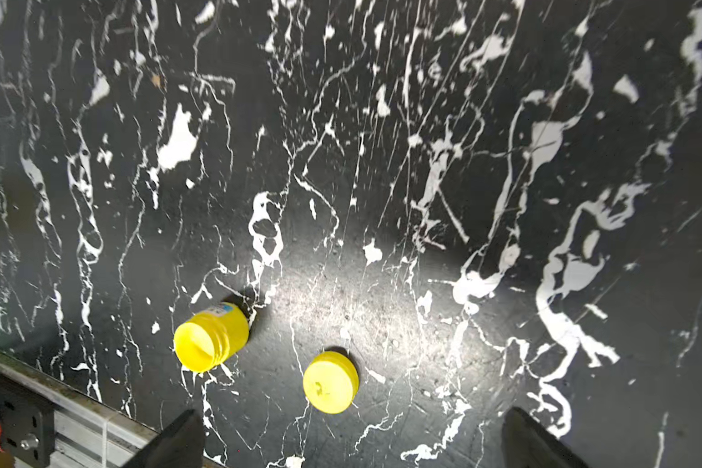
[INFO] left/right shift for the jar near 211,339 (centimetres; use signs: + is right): -9
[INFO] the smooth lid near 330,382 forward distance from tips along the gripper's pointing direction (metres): 0.07
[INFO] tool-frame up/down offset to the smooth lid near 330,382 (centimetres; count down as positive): 6
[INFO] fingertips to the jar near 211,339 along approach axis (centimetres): 7
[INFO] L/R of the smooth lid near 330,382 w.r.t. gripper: left
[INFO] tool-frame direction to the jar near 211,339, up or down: down
